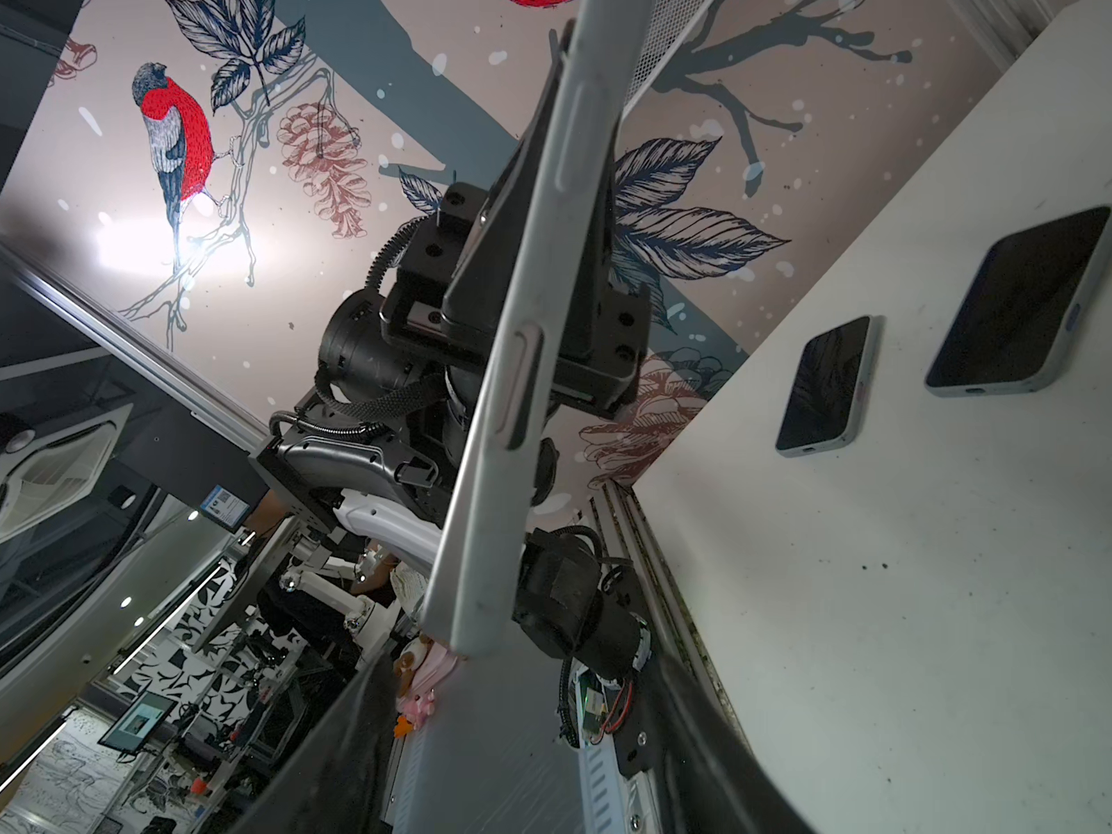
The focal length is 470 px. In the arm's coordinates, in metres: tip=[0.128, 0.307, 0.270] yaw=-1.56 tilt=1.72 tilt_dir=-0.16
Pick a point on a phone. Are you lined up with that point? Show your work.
Phone: pixel (1012, 331)
Where the gripper would land, going straight down: (516, 677)
Gap right in the picture ≈ 0.266 m
Gap up in the picture ≈ 0.250 m
Picture right, in the arm's axes = (cos(yaw), sin(yaw)) = (cos(-1.56), sin(-1.56)) = (0.011, -1.000)
Picture up, in the arm's axes = (-sin(yaw), cos(yaw)) = (1.000, 0.011)
Move = gap right · picture right + gap up · picture up = 0.266 · (0.011, -1.000) + 0.250 · (1.000, 0.011) = (0.253, -0.263) m
New position = tip + move = (0.128, 0.307) + (0.253, -0.263) = (0.381, 0.044) m
Length of the move = √(0.253² + (-0.263)²) = 0.365 m
Lined up (within 0.02 m)? 0.365 ≥ 0.02, so no
